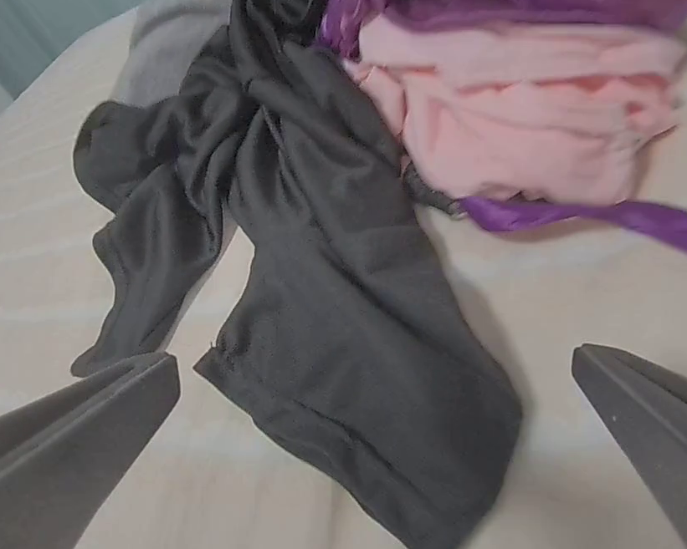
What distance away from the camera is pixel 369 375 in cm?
17.9

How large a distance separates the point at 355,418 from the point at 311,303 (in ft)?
0.187

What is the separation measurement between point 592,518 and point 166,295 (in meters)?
0.242

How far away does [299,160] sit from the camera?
0.246 metres

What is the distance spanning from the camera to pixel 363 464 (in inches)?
6.48

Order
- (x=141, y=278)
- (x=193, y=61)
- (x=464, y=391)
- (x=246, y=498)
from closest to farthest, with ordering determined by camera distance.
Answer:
(x=464, y=391) → (x=246, y=498) → (x=141, y=278) → (x=193, y=61)

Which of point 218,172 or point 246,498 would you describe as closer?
point 246,498

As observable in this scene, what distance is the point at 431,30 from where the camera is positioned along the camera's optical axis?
0.631ft

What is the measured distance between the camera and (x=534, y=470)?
148 millimetres

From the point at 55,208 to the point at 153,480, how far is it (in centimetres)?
36.6

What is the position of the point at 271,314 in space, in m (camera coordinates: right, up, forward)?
(-0.035, -0.020, 0.217)

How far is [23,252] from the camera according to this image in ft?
1.363

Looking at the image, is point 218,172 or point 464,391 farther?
point 218,172

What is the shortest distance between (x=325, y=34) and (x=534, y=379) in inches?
9.14

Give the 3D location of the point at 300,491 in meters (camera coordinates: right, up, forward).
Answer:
(-0.018, -0.091, 0.180)

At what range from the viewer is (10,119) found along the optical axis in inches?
36.84

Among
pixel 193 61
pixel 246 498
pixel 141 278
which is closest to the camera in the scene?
pixel 246 498

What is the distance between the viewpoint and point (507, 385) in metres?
0.159

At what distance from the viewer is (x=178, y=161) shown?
1.008ft

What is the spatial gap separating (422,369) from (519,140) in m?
0.106

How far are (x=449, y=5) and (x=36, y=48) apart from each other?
2516 mm

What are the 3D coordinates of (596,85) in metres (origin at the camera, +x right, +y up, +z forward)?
(0.119, 0.082, 0.169)
